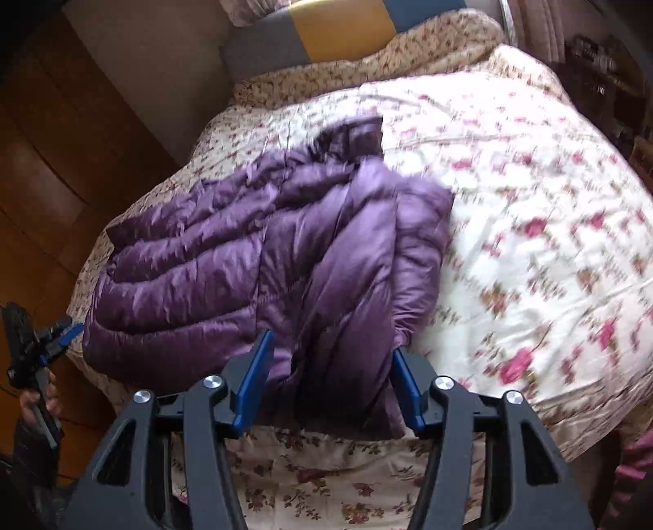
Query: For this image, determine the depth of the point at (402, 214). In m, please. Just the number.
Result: 0.156
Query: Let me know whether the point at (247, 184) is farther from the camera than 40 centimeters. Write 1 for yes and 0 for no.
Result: 0
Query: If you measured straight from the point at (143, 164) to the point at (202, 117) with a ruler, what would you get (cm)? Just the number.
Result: 52.8
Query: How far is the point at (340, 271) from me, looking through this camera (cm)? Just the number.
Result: 13.4
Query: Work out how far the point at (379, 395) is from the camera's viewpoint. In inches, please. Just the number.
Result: 4.1
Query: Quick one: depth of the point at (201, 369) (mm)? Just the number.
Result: 160
